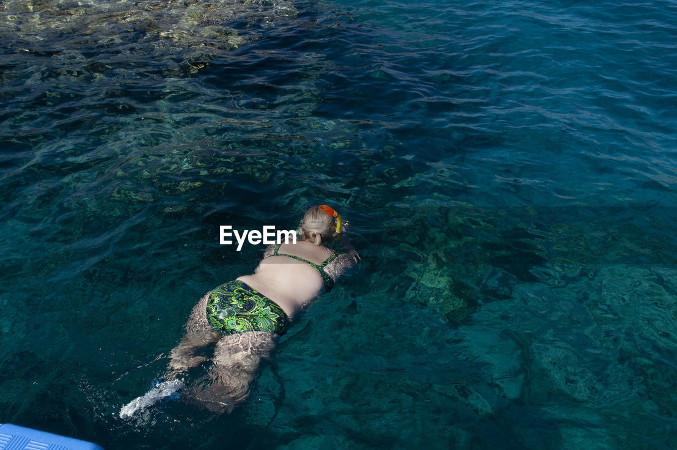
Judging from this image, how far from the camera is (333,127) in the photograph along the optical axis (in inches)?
345

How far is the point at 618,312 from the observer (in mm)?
5264

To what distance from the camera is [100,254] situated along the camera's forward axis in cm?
561

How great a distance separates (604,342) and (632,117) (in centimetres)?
602

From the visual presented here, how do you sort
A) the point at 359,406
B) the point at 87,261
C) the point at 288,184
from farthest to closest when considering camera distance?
the point at 288,184
the point at 87,261
the point at 359,406

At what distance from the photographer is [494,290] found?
5.54 m

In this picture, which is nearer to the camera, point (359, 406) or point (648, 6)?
point (359, 406)

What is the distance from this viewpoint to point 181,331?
4722 millimetres

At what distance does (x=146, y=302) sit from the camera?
5.02 meters

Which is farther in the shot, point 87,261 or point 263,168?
point 263,168

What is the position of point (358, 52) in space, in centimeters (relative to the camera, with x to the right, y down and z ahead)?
(46, -404, 1167)

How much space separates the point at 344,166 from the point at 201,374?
4303 mm

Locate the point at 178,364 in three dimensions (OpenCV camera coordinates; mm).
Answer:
(-1431, 1250, 4338)

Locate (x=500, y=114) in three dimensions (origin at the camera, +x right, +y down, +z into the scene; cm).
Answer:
(305, -209, 948)

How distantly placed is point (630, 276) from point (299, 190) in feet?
13.9

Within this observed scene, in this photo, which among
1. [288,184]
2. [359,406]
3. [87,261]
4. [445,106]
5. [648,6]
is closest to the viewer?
[359,406]

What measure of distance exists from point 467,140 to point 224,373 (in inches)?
242

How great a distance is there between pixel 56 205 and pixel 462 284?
17.2ft

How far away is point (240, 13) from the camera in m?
14.0

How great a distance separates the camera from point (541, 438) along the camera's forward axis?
3.99m

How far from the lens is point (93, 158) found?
7.37 meters

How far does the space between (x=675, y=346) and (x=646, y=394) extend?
0.81 meters

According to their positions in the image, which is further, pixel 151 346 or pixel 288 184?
pixel 288 184
